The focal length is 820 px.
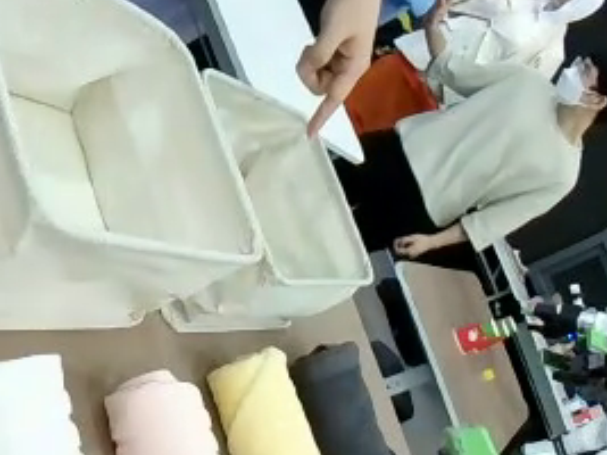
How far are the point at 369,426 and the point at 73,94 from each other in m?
0.48

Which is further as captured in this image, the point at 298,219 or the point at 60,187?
the point at 298,219

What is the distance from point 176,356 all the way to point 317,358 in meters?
0.23

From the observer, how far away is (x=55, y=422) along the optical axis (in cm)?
43.5

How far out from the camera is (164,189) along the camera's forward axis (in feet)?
2.23

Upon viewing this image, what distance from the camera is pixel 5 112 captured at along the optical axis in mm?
410

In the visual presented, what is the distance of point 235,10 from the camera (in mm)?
1386

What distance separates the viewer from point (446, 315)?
225.7 centimetres

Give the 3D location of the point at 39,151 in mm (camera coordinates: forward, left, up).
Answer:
(652, 216, 63)

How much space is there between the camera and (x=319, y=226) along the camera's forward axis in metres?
0.96

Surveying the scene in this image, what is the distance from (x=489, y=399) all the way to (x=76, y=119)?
6.093 feet

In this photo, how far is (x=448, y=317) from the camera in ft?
7.45

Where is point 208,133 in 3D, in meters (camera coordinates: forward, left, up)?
(0.678, 0.078, 0.078)

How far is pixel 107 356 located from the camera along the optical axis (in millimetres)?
626

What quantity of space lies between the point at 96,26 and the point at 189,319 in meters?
0.28

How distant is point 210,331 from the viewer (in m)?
0.79

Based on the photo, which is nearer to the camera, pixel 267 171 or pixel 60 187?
pixel 60 187

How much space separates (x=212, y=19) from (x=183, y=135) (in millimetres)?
694

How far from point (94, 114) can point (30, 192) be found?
0.31 metres

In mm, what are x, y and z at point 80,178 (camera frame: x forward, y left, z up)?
(689, 190, 42)
